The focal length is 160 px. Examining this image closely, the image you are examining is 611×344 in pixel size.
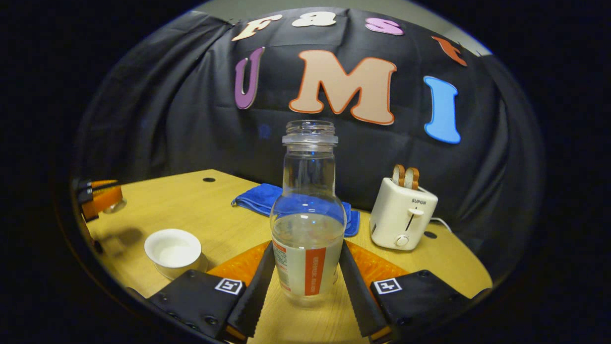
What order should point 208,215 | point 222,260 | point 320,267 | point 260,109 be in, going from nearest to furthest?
point 320,267
point 222,260
point 208,215
point 260,109

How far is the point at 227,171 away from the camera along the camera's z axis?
27.06 inches

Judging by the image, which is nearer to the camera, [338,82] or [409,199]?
[409,199]

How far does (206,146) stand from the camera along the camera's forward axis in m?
0.662

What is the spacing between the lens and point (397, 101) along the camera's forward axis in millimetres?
417

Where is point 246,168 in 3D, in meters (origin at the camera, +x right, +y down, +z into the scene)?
(-0.250, -0.020, 0.647)

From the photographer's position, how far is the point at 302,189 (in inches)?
4.20

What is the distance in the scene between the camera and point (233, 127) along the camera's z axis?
2.037 ft

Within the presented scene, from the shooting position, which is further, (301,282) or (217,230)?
(217,230)

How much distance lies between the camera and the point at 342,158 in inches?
20.21

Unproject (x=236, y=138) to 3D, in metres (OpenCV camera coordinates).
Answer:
(-0.299, -0.166, 0.631)

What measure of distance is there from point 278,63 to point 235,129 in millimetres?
371

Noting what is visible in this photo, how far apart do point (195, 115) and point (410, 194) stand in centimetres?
89.2

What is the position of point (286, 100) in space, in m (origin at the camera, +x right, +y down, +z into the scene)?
(-0.072, -0.302, 0.533)

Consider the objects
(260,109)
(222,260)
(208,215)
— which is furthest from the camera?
(260,109)

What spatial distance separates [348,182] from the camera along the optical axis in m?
0.523

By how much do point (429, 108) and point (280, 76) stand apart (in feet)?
1.862

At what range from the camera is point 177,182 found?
1.548 feet

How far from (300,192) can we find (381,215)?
0.934ft

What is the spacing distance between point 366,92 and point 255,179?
0.572 metres

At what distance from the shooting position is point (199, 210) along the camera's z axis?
13.08 inches

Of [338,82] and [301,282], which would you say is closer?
[301,282]

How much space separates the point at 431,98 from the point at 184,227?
829 millimetres
